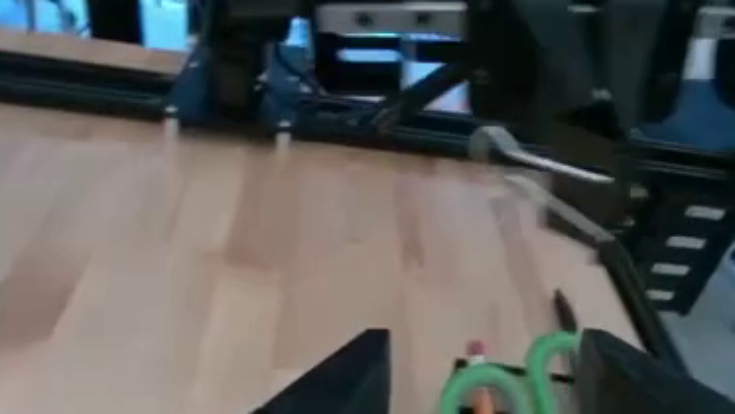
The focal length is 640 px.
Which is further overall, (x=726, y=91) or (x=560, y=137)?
(x=726, y=91)

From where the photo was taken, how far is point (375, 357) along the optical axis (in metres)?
0.091

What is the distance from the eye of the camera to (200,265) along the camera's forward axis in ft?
1.610

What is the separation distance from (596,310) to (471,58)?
36.5 centimetres

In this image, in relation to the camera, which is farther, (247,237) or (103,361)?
(247,237)

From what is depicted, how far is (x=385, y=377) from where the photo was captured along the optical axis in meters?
0.096

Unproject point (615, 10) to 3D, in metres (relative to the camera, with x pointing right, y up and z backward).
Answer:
(0.077, 0.060, -0.195)

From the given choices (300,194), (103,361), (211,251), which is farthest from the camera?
(300,194)

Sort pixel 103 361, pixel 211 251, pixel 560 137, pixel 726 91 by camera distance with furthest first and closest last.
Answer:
pixel 211 251
pixel 103 361
pixel 726 91
pixel 560 137

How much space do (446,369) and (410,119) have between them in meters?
0.326

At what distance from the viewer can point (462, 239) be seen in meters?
0.570

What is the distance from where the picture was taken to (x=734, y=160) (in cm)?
72.1

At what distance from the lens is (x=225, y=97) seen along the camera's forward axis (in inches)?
25.33

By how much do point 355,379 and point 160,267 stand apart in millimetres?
427

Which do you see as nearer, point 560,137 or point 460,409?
point 560,137

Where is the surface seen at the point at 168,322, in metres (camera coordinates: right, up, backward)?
(-0.134, -0.079, -0.439)

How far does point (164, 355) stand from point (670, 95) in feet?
1.106

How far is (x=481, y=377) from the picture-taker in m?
0.252

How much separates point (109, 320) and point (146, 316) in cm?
2.3

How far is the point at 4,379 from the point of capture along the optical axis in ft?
1.258

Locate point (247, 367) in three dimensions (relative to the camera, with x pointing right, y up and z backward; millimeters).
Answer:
(-78, -105, -418)

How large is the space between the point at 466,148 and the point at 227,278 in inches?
12.08

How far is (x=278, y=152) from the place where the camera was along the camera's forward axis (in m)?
0.641
